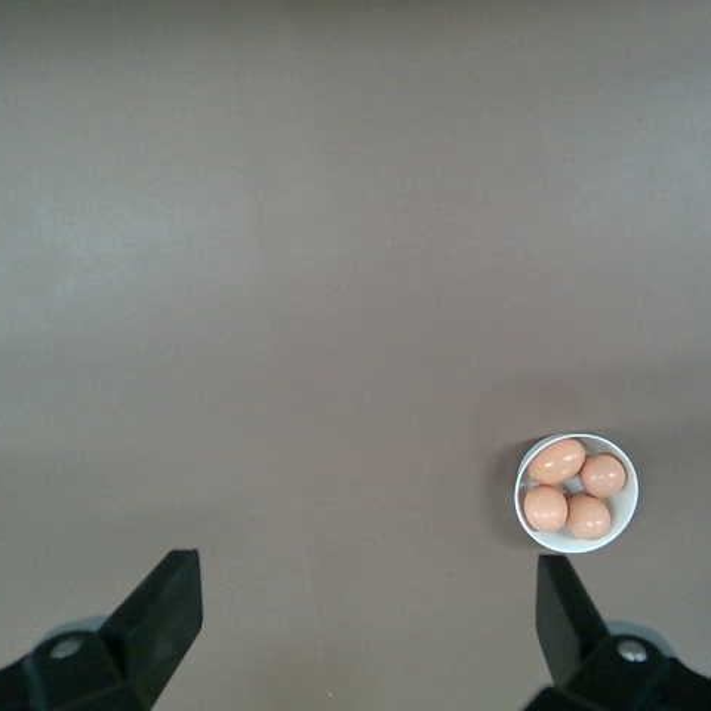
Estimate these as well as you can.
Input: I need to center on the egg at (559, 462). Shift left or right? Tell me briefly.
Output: To bring the tool in line with the egg at (559, 462), nudge it right.
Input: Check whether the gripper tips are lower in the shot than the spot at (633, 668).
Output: No.
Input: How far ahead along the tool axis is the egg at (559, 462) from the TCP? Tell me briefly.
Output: Looking down the gripper's axis, the fingertips are behind the egg at (559, 462) by 14.6 inches.
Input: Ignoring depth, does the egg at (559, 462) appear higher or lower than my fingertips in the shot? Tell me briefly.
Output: In the shot, the egg at (559, 462) appears higher than the fingertips.
